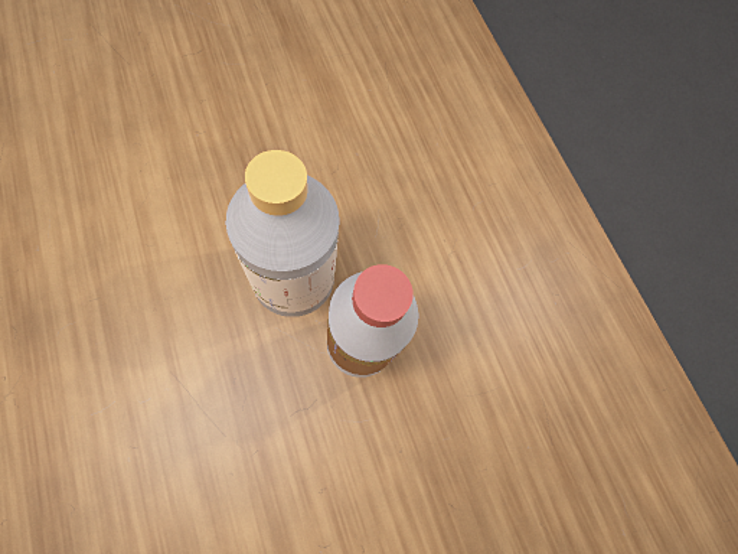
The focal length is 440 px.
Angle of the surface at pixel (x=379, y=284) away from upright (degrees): 90
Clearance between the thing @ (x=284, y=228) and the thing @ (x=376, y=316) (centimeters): 1.6
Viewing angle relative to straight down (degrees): 20
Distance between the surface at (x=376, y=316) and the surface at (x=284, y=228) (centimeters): 6.8
